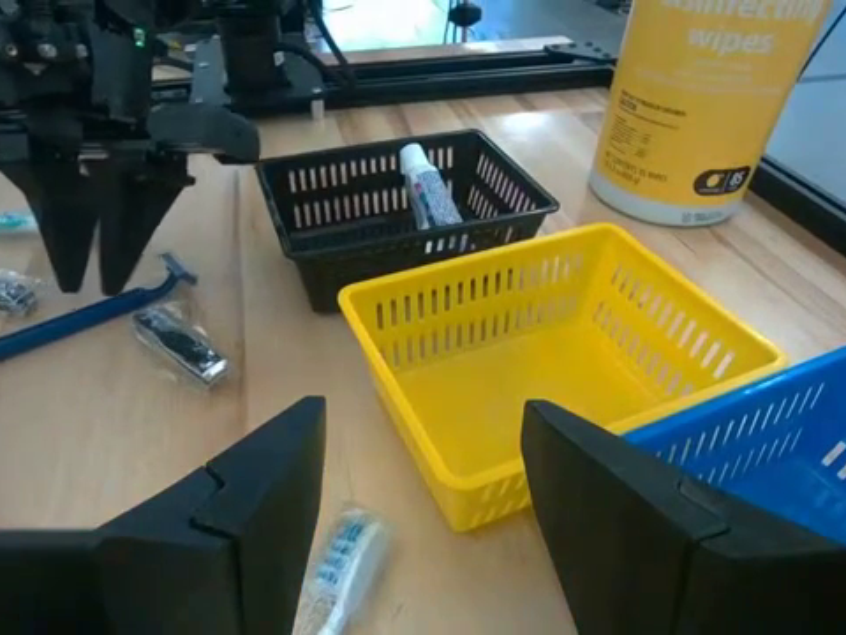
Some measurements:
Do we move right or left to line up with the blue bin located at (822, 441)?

right

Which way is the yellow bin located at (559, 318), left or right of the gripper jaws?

right

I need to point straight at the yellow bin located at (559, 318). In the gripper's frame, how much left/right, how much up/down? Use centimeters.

right by 8.7 centimeters and down by 5.3 centimeters

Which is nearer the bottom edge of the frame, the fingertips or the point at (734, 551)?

the point at (734, 551)

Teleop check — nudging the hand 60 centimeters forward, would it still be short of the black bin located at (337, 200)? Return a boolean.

false

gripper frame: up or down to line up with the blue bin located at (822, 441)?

down

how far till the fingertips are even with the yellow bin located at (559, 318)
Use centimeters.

20.1 centimeters

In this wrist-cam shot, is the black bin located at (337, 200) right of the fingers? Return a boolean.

false

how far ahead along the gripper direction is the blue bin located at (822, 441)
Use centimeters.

11.3 centimeters

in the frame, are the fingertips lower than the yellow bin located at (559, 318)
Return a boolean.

true

